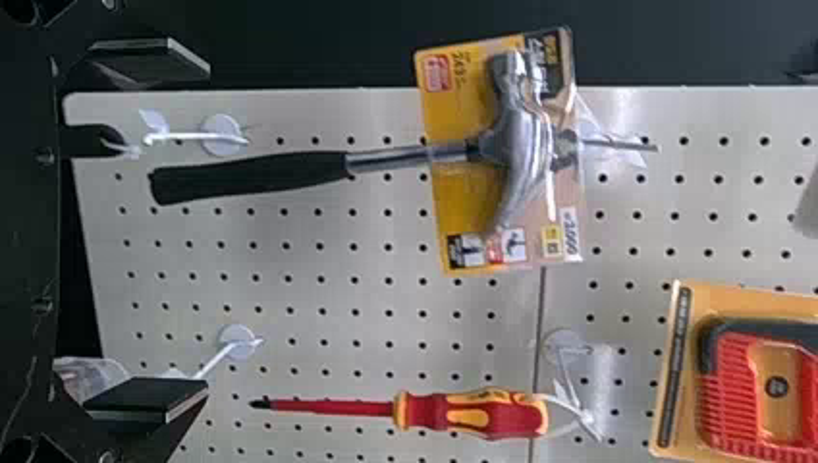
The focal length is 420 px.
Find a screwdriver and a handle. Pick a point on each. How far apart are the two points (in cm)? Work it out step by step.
Screwdriver: pixel (494, 413), depth ≈ 26.6 cm
Handle: pixel (276, 172), depth ≈ 26.2 cm
Gap across the image ≈ 20.7 cm
Depth gap = 26.6 - 26.2 = 0.4 cm
Straight-line distance = sqrt(gap across the image^2 + depth gap^2) = sqrt(20.7^2 + 0.4^2) = 20.7 cm
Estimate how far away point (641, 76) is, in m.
0.331
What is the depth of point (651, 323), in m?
0.347
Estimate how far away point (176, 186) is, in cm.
26.8
